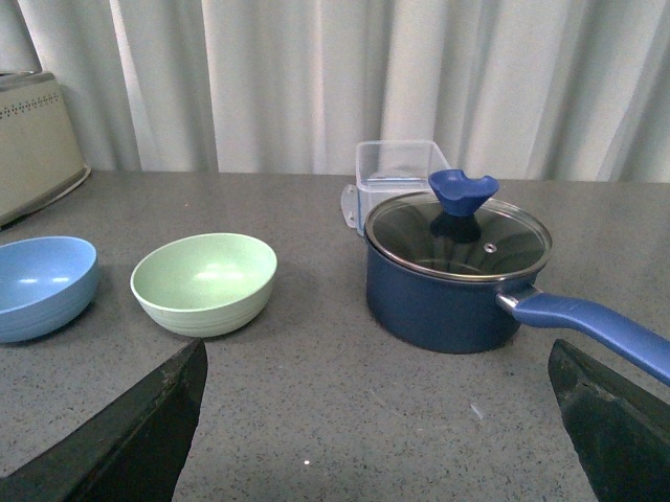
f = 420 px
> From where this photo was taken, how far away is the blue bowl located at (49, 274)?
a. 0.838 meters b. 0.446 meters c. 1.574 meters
b
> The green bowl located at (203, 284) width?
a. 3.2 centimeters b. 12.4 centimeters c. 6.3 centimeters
b
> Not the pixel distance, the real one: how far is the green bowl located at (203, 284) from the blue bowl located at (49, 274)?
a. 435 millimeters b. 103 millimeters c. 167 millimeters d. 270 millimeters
c
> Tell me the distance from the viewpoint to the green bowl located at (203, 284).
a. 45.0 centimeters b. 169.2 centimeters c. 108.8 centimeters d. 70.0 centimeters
a
